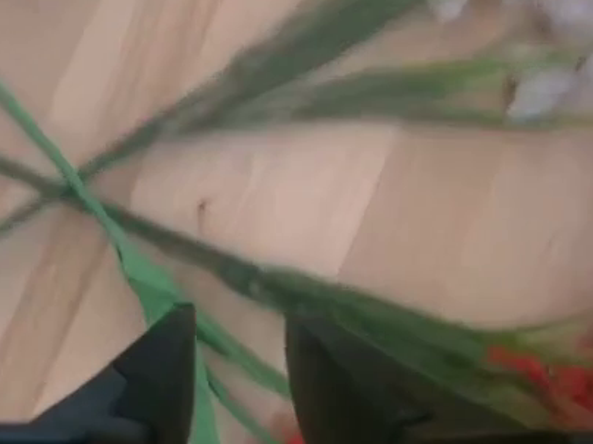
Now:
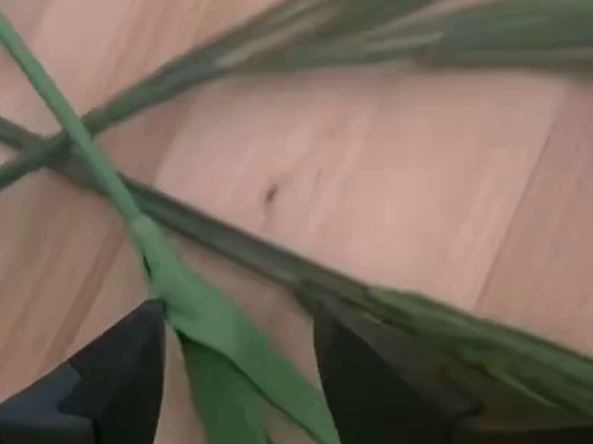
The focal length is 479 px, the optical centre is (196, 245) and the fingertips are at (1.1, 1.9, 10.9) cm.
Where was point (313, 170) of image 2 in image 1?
[230, 191]
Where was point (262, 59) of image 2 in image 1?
[191, 125]
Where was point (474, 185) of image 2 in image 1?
[337, 196]
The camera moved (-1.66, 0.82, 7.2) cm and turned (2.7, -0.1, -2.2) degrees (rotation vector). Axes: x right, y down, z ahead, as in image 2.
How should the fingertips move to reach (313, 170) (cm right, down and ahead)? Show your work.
In image 1: (230, 191)
Lens distortion: small
With the camera's turn undone = (230, 191) rotated by (-2.7, 0.1, 2.2) degrees = (232, 215)
Disparity in x = 232 - 313 = -81 px
Pixels from centre = 232 - 196 = 36 px
Depth = (focal length · move right - pixels from centre · move ahead) / disparity = (479 · (-1.66) - 36 · 7.2) / (-81) = (-795.14 - 259.2) / (-81) = -1054.34 / (-81) = 13.0 cm
Right of the camera = (x - centre x) · depth / focal length = (313 - 196) · 13.0 / 479 = 3.2 cm
Down from the camera = (y - centre y) · depth / focal length = (170 - 245) · 13.0 / 479 = -2.0 cm
From the fingertips = (right, down, depth) - fingertips = (3.2, -2.0, 13.0) - (1.1, 1.9, 10.9) = (2.1, -3.9, 2.1) cm
Between the fingers? no
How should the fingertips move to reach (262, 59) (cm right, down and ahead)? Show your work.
In image 1: (191, 125)
Lens distortion: small
With the camera's turn undone = (191, 125) rotated by (-2.7, 0.1, 2.2) degrees = (196, 149)
Disparity in y = 149 - 59 = 90 px
Pixels from centre = 149 - 245 = -96 px
Depth = (focal length · move down - pixels from centre · move ahead) / disparity = (479 · 0.82 - (-96) · 7.2) / 90 = (392.78 - (-691.2)) / 90 = 1083.98 / 90 = 12.0 cm
Right of the camera = (x - centre x) · depth / focal length = (262 - 196) · 12.0 / 479 = 1.7 cm
Down from the camera = (y - centre y) · depth / focal length = (59 - 245) · 12.0 / 479 = -4.7 cm
From the fingertips = (right, down, depth) - fingertips = (1.7, -4.7, 12.0) - (1.1, 1.9, 10.9) = (0.6, -6.6, 1.1) cm
Between the fingers? no
